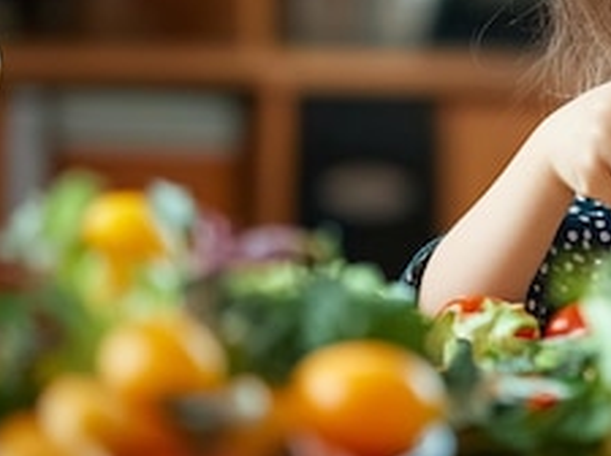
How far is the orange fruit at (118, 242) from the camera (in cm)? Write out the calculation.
Edge pixels: (88, 205), (132, 283)
Actual size ≈ 2.4 cm
Size in pixels = √((132 − 88)² + (283 − 205)²) = 90 px
Focal length ≈ 3940 px
Depth = focal length × actual size ÷ size in pixels = 3940 × 2.4 ÷ 90 = 105.1 cm
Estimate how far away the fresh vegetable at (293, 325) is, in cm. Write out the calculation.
Edge pixels: (217, 335), (413, 295)
Actual size ≈ 5.5 cm
Size in pixels = √((413 − 217)² + (335 − 295)²) = 200 px
Depth = focal length × actual size ÷ size in pixels = 3940 × 5.5 ÷ 200 = 108.3 cm
